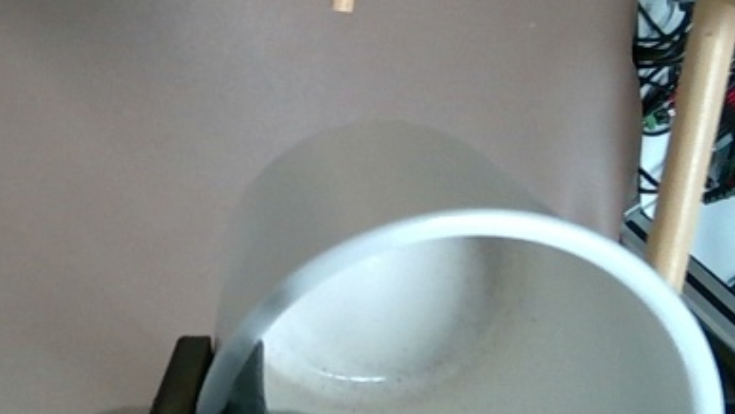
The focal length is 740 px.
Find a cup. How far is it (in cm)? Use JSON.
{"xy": [418, 302], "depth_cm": 21.8}
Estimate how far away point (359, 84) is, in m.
0.583
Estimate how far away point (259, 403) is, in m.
0.131
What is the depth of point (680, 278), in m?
0.188
